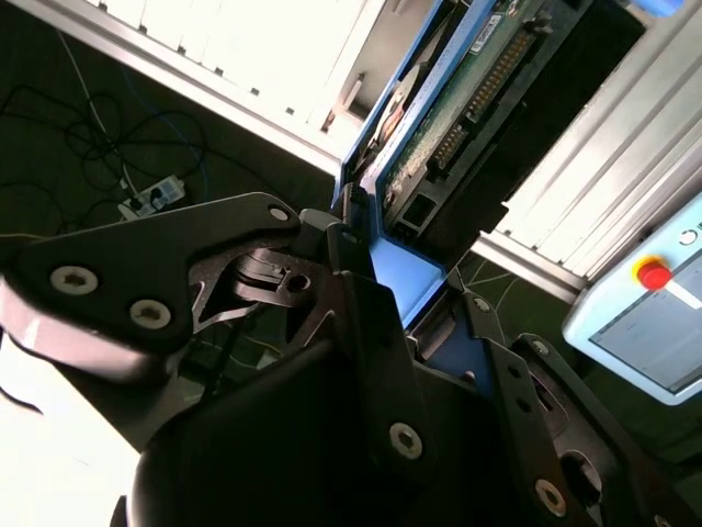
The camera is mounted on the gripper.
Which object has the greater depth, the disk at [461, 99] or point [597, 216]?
Point [597, 216].
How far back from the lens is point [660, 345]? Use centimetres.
52.7 centimetres.
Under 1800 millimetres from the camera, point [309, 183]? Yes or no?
Yes.
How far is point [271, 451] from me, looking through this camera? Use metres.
0.062 metres.
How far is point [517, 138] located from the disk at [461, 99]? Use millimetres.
20 millimetres.
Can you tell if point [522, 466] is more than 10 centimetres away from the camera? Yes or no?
No.
